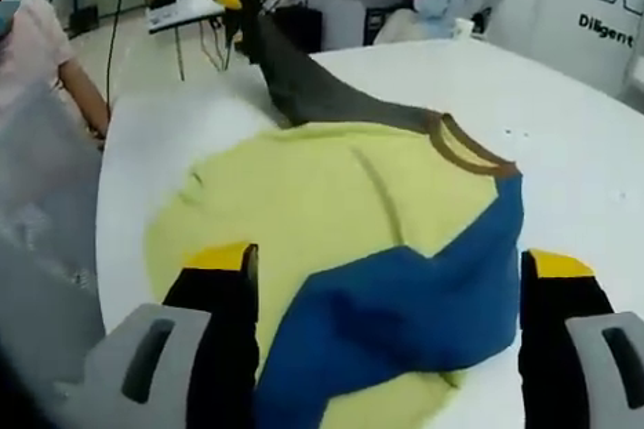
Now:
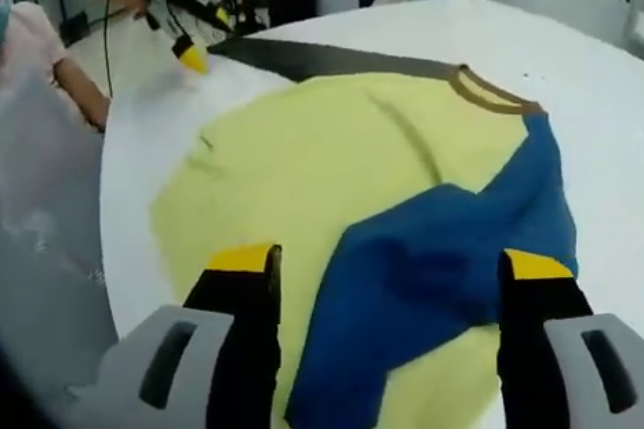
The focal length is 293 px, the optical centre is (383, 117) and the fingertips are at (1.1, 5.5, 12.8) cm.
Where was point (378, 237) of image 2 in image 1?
[333, 289]
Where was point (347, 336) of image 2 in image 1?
[299, 366]
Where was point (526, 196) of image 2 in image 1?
[472, 265]
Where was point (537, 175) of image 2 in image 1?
[491, 243]
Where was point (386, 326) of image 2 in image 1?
[332, 362]
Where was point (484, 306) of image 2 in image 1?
[417, 358]
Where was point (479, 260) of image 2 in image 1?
[415, 320]
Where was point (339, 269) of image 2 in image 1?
[299, 310]
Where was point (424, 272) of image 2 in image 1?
[367, 323]
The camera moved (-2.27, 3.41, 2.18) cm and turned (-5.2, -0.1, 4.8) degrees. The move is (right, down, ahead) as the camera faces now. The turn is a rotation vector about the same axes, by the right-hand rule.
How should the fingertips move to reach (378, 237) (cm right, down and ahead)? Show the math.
Same point in image 1: (333, 289)
Lens distortion: too large to triangulate
Depth by eye: about 16.7 cm
Right of the camera: about -0.3 cm
Down from the camera: about 7.3 cm
From the fingertips = (right, down, depth) - fingertips = (-0.3, 7.3, 16.7) - (1.1, 5.5, 12.8) = (-1.4, 1.8, 3.9) cm
If I closed now, would that point be between the fingertips? no
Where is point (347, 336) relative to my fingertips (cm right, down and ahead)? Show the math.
Same point in image 1: (299, 366)
Lens distortion: too large to triangulate
Depth by eye: about 13.1 cm
Right of the camera: about -2.0 cm
Down from the camera: about 12.5 cm
From the fingertips = (right, down, depth) - fingertips = (-2.0, 12.5, 13.1) - (1.1, 5.5, 12.8) = (-3.1, 7.0, 0.3) cm
If I closed now, would that point be between the fingertips? no
